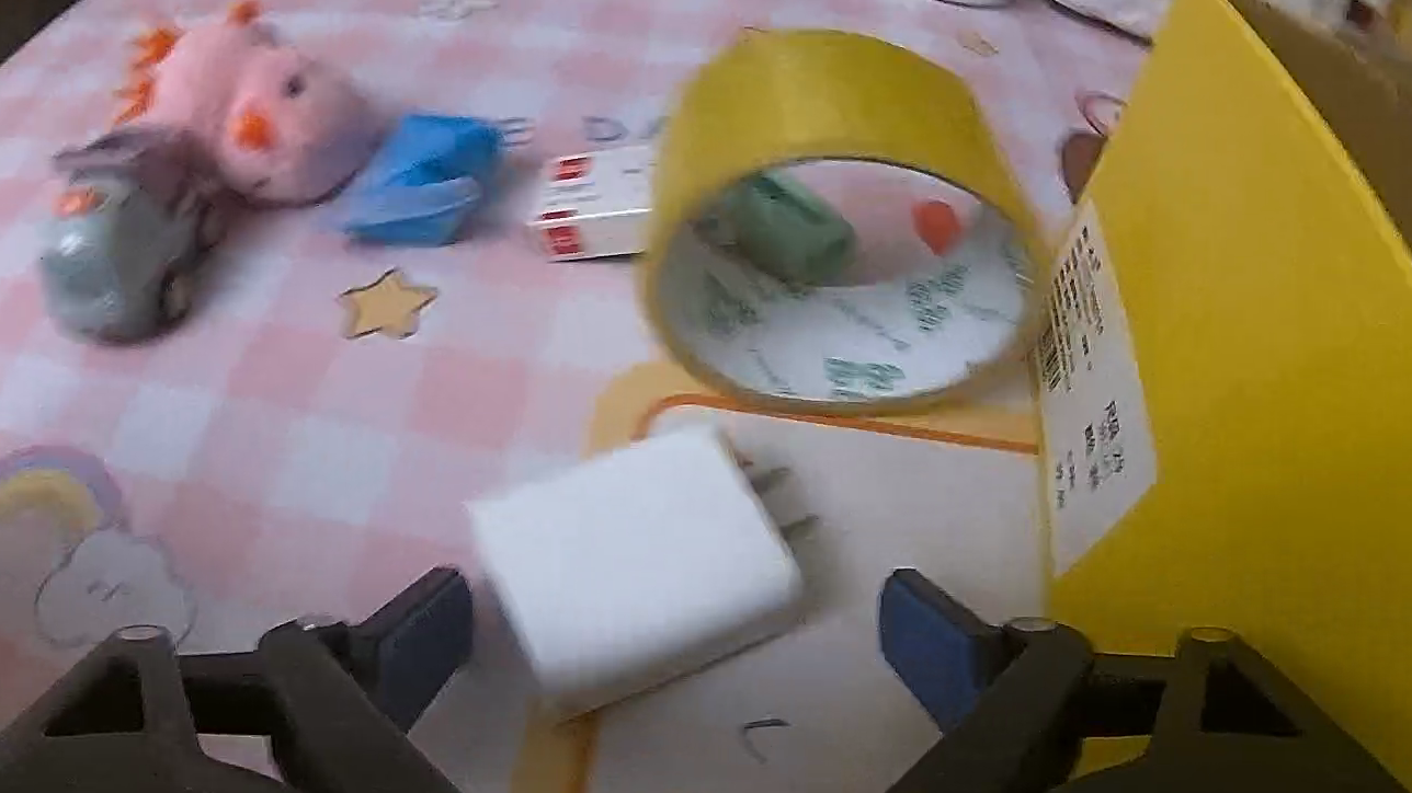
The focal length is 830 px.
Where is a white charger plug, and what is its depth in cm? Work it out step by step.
Pixel: (634, 553)
Edge pixels: (504, 617), (772, 516)
Apparent size = √((772 − 504)² + (617 − 516)²) = 286 px
Real size ≈ 5.4 cm
Distance = focal length × real size / apparent size = 830 × 5.4 / 286 = 15.7 cm
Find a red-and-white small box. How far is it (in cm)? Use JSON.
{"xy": [591, 202], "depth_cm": 21.7}
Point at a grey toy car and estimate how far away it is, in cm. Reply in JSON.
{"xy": [120, 251], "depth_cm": 17.8}
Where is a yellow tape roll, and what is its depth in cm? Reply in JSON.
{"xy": [843, 230], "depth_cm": 22.8}
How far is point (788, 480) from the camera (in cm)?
19.1
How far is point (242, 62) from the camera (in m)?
0.21
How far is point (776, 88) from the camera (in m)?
0.16
